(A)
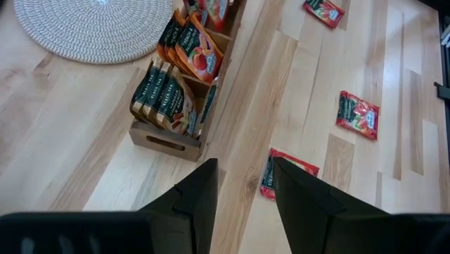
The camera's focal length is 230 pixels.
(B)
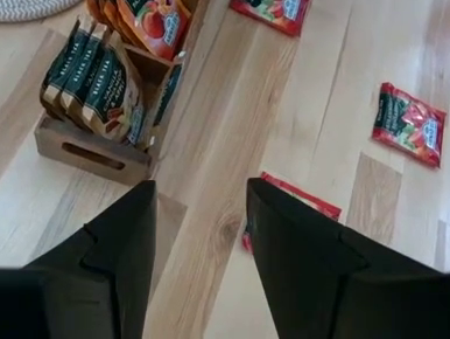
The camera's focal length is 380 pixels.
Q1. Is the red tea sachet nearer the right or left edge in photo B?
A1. Right

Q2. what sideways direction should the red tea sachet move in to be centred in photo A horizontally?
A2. Left

